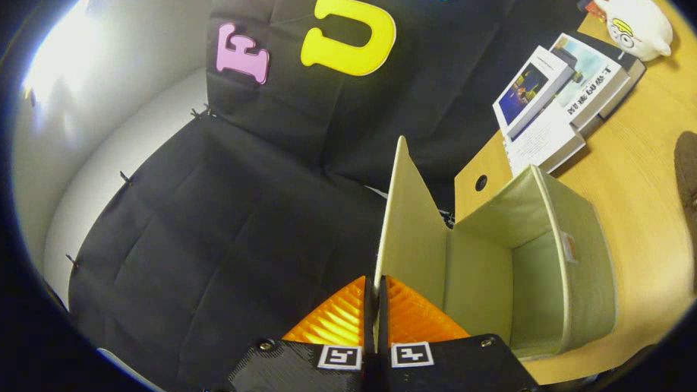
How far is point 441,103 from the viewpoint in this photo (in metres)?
0.741

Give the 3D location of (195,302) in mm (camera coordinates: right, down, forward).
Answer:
(-528, 419, 652)

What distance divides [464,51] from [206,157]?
1109 mm

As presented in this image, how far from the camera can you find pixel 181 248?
74.1cm

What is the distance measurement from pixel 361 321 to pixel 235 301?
31.64 inches

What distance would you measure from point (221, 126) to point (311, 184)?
60.0 centimetres

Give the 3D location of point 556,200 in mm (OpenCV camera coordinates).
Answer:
(232, 10, 210)

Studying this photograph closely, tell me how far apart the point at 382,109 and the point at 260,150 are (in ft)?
1.971

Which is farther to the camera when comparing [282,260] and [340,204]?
[340,204]

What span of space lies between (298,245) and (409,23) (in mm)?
934

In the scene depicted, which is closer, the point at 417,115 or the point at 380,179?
the point at 417,115

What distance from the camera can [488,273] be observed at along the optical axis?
35.8 centimetres

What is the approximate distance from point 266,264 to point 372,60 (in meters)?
0.871

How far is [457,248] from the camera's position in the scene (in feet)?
1.206

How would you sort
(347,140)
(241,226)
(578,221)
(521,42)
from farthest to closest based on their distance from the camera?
(347,140), (241,226), (521,42), (578,221)

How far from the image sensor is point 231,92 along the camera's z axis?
100.4cm

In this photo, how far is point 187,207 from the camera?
2.736 ft

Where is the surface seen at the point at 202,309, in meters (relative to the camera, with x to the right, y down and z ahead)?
(-0.501, 0.441, 0.647)

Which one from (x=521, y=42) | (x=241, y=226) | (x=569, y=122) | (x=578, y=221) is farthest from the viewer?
(x=241, y=226)

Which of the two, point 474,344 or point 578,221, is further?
point 578,221

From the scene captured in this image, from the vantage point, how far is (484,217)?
1.185ft

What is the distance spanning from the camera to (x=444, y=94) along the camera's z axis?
0.711 metres

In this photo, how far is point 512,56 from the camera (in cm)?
50.7
